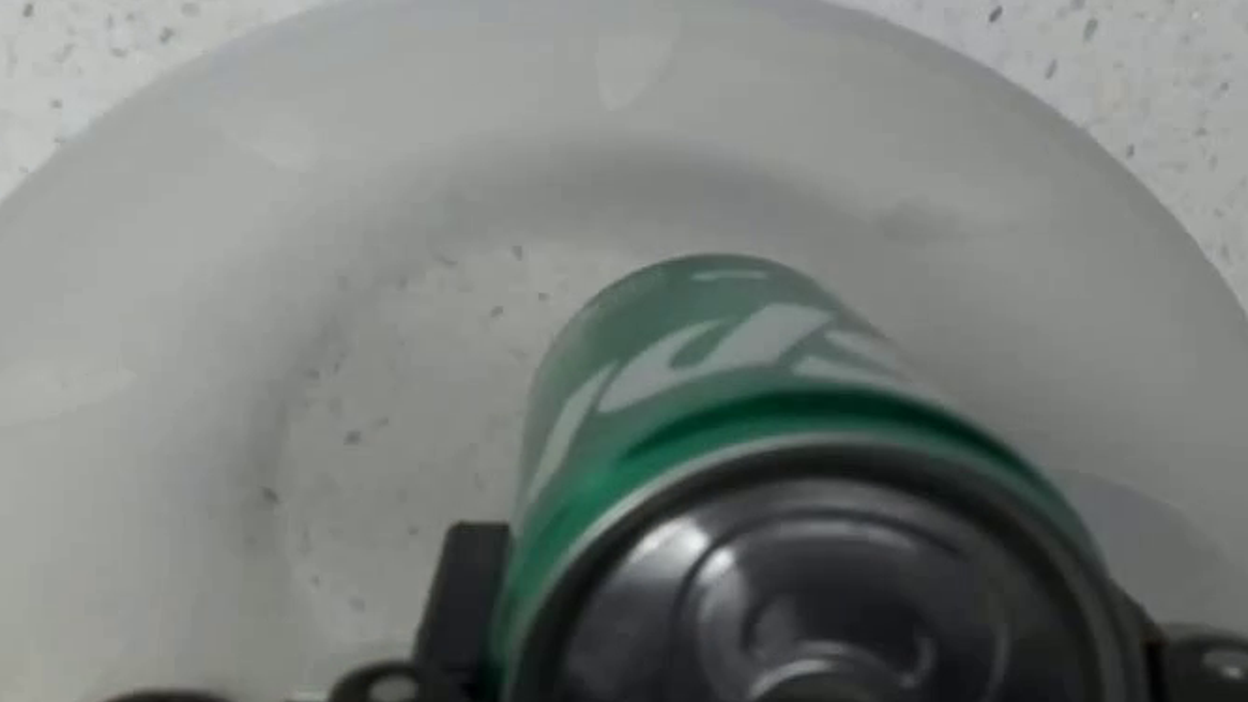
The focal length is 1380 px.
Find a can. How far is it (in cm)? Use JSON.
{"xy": [824, 652], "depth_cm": 12.8}
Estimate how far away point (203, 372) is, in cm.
23.9
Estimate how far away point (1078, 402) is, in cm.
22.3
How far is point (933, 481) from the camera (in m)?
0.13
